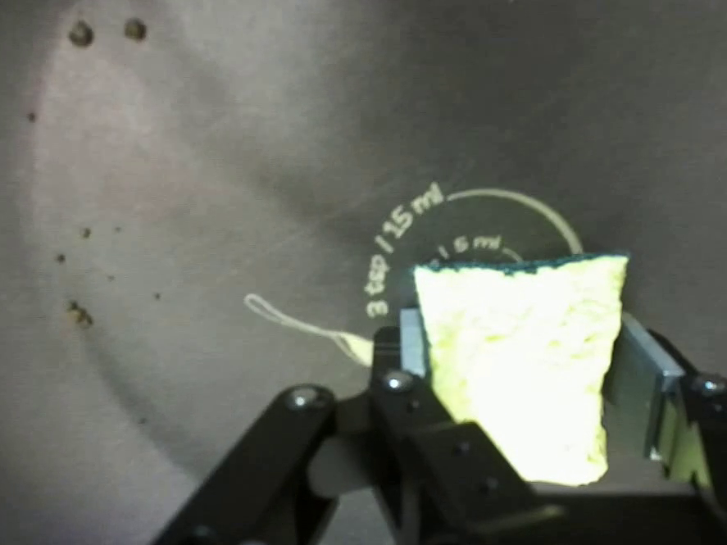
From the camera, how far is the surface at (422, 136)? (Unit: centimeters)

around 14.6 centimeters

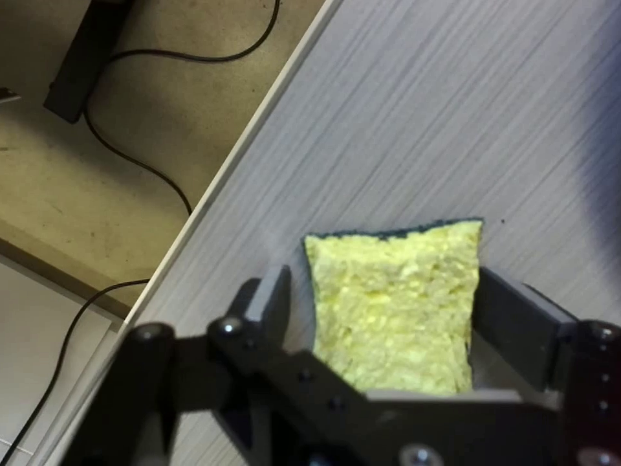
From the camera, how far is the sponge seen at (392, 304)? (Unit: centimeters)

around 15.0 centimeters

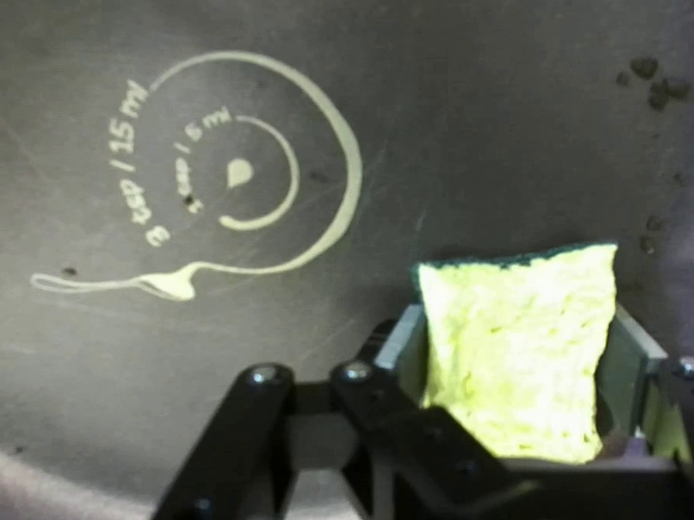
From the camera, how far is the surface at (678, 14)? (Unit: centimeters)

around 12.9 centimeters

